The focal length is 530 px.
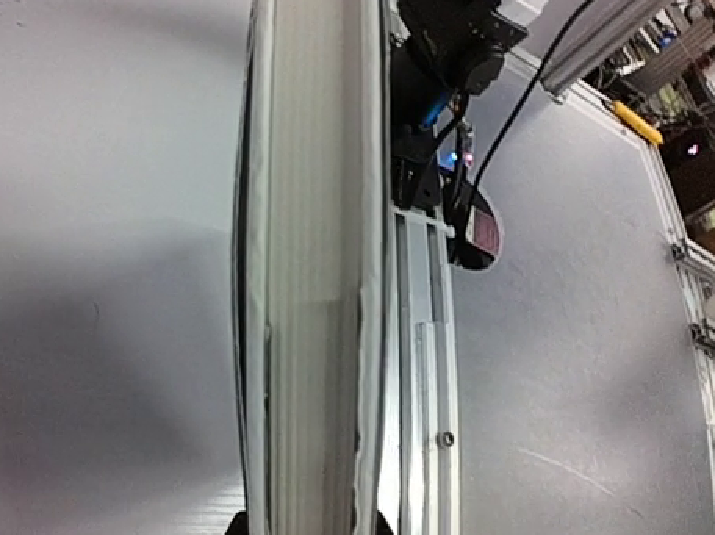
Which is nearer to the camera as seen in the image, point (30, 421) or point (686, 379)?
point (30, 421)

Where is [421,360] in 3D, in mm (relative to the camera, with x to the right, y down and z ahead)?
(45, 64, 364)

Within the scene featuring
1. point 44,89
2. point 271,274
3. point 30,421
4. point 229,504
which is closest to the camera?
point 271,274

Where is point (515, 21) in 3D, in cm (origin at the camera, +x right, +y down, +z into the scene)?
(10.9, -16.5, 32.3)

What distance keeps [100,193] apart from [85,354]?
0.342 ft

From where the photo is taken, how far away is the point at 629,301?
54.3 cm

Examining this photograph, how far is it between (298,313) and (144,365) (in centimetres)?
25.2

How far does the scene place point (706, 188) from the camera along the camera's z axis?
2.346m

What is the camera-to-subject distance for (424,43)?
1.188ft

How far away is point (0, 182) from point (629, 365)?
0.568m

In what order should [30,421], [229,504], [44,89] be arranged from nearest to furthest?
1. [30,421]
2. [229,504]
3. [44,89]

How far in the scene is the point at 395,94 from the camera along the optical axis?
413 mm

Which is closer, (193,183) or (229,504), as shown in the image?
(229,504)

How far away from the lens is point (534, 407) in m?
0.403

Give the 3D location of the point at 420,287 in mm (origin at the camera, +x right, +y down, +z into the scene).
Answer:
(46, 14, 389)

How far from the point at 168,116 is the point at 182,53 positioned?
0.222 ft

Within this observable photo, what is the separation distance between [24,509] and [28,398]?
0.196 ft

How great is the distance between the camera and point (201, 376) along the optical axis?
294 mm

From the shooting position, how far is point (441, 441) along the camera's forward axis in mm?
340

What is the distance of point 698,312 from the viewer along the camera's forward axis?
63.7cm

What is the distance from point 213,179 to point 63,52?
15.3 centimetres

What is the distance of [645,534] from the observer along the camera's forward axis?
0.420 meters

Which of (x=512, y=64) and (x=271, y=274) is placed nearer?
(x=271, y=274)
